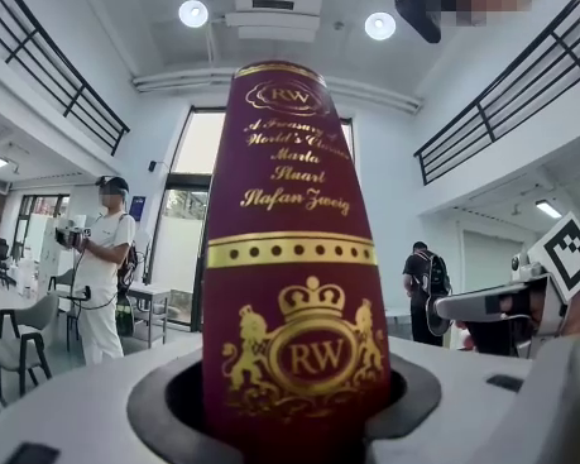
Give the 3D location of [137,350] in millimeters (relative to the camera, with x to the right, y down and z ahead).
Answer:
(-1840, 1432, 1682)

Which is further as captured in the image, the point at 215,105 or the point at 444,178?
the point at 215,105

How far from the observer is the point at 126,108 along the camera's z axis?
2.96m

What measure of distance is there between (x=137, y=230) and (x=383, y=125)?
519.4 cm

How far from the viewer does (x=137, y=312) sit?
191.6 cm

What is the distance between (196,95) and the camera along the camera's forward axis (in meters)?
3.43

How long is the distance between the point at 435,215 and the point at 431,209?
1.916 ft

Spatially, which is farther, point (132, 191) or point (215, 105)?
point (215, 105)

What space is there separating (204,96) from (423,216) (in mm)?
5176

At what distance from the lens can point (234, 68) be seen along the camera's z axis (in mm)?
3039

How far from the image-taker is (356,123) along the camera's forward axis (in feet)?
11.91

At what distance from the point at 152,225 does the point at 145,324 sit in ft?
5.59

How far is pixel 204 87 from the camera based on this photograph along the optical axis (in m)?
3.44

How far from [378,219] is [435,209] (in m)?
1.07

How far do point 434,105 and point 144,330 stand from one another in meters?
6.46

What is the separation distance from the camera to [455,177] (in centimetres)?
245.0

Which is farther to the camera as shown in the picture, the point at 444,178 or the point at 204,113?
the point at 204,113

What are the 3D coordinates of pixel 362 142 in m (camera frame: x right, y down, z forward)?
(1.439, -1.793, 3.525)

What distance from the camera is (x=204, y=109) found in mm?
3747

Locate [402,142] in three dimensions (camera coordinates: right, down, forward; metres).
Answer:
(2.433, -1.949, 3.631)

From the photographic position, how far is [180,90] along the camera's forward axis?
3.38 m
